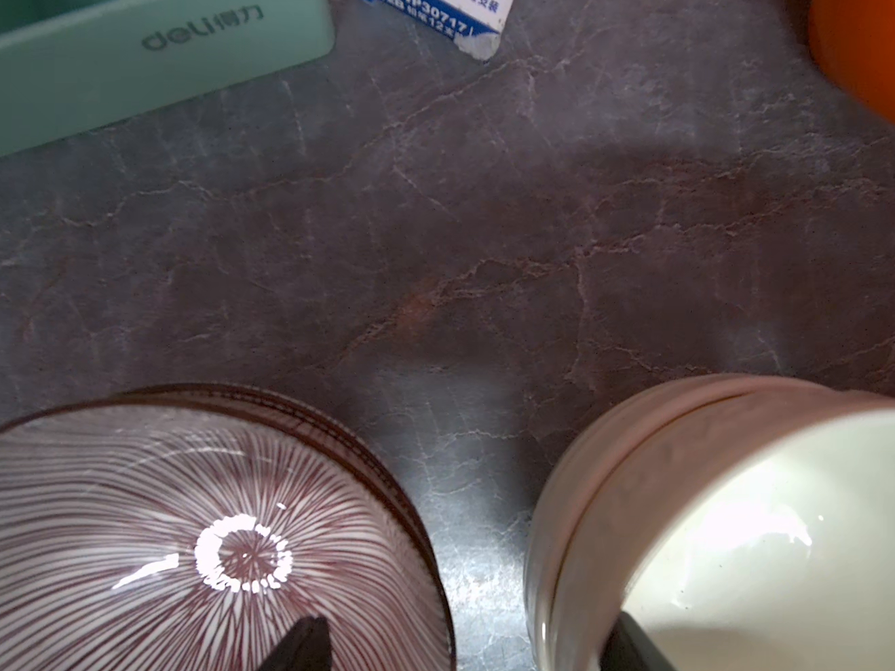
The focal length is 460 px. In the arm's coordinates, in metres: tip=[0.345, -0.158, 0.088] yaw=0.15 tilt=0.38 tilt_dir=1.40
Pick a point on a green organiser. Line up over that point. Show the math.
Green organiser: pixel (3, 62)
Spot straight below the gripper: (462, 627)
Error right in the picture ≈ -0.104 m
Error up in the picture ≈ 0.118 m
Picture right, in the arm's axes = (cos(yaw), sin(yaw)) = (cos(0.15), sin(0.15)) = (0.989, 0.149)
Picture up, in the arm's axes = (-sin(yaw), cos(yaw)) = (-0.149, 0.989)
Move = error right * picture right + error up * picture up = -0.104 * (0.989, 0.149) + 0.118 * (-0.149, 0.989) = (-0.120, 0.101) m
Target = tip + move = (0.345, -0.158) + (-0.120, 0.101) = (0.225, -0.057) m
Length of the move = sqrt((-0.120)^2 + 0.101^2) = 0.157 m
Lined up before the move (within 0.02 m)? 0.157 >= 0.02, so no
